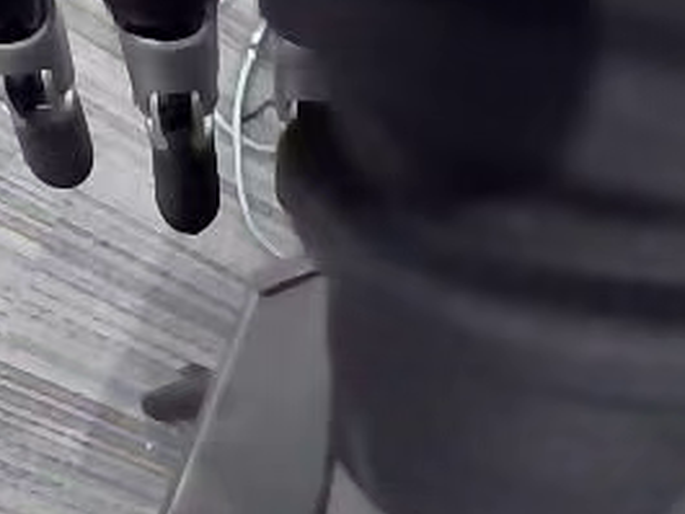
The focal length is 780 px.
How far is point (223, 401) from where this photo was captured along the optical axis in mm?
384

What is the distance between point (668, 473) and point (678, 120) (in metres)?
0.034

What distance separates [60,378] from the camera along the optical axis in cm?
58.5

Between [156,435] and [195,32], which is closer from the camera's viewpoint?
[195,32]

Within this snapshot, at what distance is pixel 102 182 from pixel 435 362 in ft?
1.954

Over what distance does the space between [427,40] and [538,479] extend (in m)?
0.041

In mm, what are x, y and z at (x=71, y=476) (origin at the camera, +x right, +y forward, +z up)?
(-214, 581, -173)

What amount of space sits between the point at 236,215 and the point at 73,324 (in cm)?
17.2

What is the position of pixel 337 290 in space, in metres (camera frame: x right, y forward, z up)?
(-0.001, 0.074, -0.003)

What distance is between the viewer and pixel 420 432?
0.244 ft

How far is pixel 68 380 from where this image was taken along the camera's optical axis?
58.9 cm

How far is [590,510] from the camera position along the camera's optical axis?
2.92 inches

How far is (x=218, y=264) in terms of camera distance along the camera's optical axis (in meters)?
0.669

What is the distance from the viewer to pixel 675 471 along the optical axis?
0.236 feet

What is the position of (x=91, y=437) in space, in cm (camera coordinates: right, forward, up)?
(-20.1, 59.3, -14.5)

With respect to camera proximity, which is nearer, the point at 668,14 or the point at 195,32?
the point at 668,14

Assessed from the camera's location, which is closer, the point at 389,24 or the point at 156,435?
the point at 389,24

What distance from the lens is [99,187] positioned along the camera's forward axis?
0.621m

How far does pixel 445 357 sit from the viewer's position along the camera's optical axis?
67mm

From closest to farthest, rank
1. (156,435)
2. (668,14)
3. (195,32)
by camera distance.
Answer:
1. (668,14)
2. (195,32)
3. (156,435)

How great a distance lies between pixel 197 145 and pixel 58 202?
1.498ft

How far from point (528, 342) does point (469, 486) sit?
0.021m

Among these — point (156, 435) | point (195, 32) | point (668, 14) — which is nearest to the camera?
point (668, 14)
